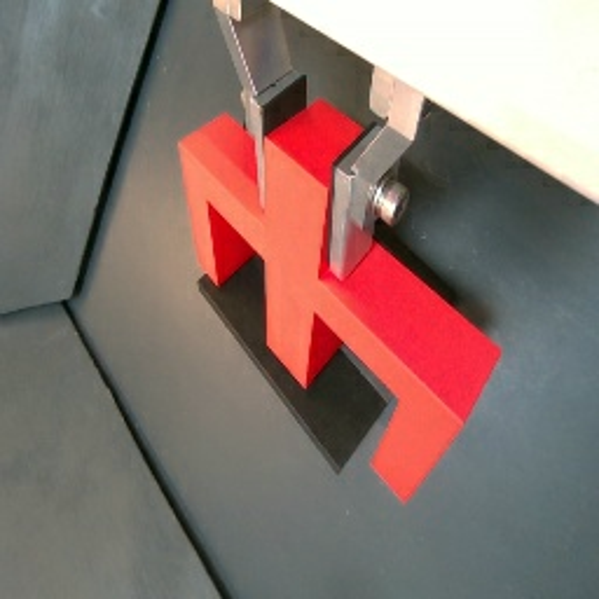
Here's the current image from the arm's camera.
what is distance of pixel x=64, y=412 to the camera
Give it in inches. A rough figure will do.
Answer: roughly 13 in
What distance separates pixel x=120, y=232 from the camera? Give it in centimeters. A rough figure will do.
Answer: roughly 32 cm
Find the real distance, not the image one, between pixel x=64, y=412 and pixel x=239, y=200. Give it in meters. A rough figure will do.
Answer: roughly 0.26 m
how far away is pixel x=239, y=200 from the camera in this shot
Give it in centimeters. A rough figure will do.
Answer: roughly 16 cm
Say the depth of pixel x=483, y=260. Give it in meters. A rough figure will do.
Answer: roughly 0.18 m
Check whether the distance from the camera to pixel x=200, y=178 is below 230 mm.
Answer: yes
